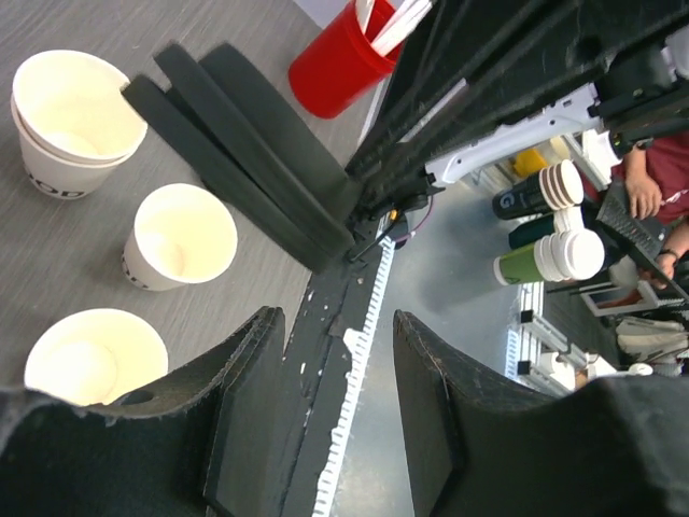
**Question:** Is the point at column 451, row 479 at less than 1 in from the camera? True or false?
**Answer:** False.

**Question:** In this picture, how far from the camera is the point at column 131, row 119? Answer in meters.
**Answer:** ~0.343 m.

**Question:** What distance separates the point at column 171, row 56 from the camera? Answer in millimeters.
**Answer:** ~112 mm.

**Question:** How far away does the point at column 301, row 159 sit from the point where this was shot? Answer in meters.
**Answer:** ~0.119 m.

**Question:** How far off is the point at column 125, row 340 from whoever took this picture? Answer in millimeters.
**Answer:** ~333 mm.

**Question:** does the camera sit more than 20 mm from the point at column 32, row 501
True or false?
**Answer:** True.

